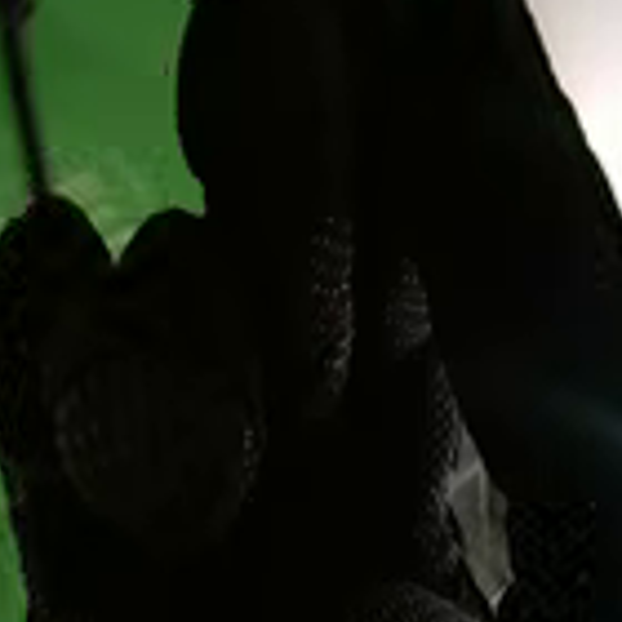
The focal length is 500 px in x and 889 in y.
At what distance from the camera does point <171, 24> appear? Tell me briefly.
Looks like 47.2 inches.
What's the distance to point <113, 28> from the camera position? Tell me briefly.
Roughly 44.6 inches.
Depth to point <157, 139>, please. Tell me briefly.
The depth is 47.9 inches.
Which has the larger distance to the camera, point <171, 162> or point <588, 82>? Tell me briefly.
Point <588, 82> is farther.
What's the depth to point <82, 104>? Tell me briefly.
It's about 44.1 inches away.
